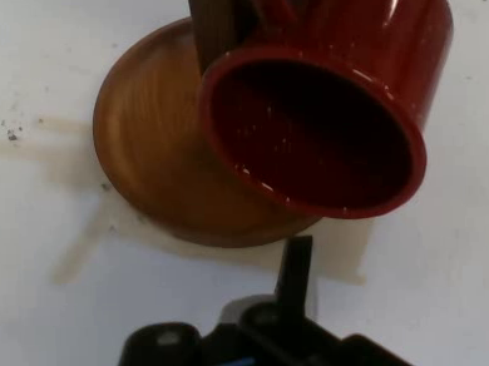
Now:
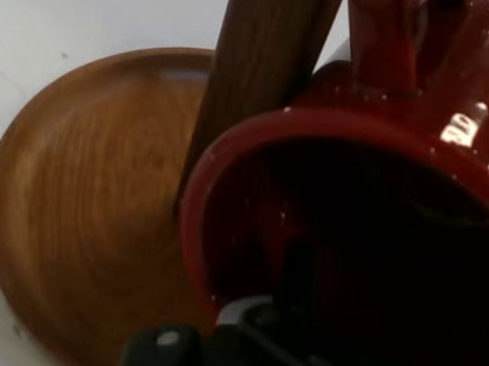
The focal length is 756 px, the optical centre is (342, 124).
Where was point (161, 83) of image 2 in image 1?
[180, 45]
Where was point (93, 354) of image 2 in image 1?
[186, 220]
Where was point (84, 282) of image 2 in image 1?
[169, 182]
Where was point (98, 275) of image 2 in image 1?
[176, 176]
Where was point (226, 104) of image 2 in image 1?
[211, 53]
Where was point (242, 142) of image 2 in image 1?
[213, 76]
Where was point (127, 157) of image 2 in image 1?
[173, 101]
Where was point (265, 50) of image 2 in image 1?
[217, 17]
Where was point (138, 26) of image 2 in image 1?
[156, 9]
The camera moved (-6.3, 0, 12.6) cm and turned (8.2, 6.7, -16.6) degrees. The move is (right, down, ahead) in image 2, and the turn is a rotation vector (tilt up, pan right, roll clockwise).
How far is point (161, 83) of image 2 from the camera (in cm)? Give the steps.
Match in image 1: (180, 45)
Lens distortion: small
Corrected for the turn = (180, 45) rotated by (-8.2, -6.7, 16.6) degrees = (102, 95)
Disparity in x = 102 - 161 = -59 px
Pixels from centre = 102 - 342 = -240 px
Depth = (focal length * move right - pixels from centre * move ahead) / disparity = (756 * (-6.3) - (-240) * 12.6) / (-59) = (-4762.8 - (-3024)) / (-59) = -1738.8 / (-59) = 29.5 cm
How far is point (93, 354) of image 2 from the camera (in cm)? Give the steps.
Match in image 1: (186, 220)
Lens distortion: small
Corrected for the turn = (186, 220) rotated by (-8.2, -6.7, 16.6) degrees = (48, 271)
Disparity in y = 271 - 354 = -83 px
Pixels from centre = 271 - 124 = 147 px
Depth = (focal length * move down - pixels from centre * move ahead) / disparity = (756 * 0 - 147 * 12.6) / (-83) = (0 - 1852.2) / (-83) = -1852.2 / (-83) = 22.3 cm
